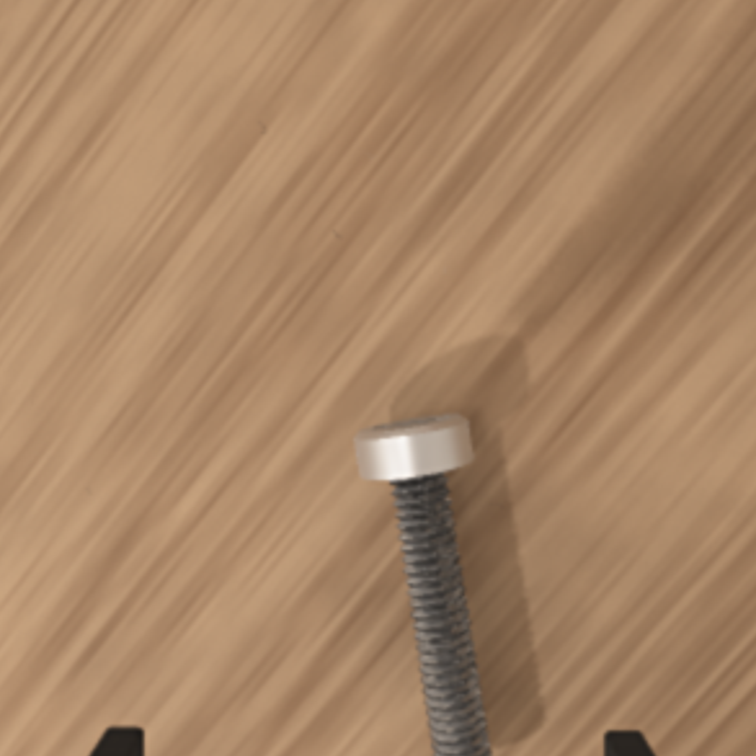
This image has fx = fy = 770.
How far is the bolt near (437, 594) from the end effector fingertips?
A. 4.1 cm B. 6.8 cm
B
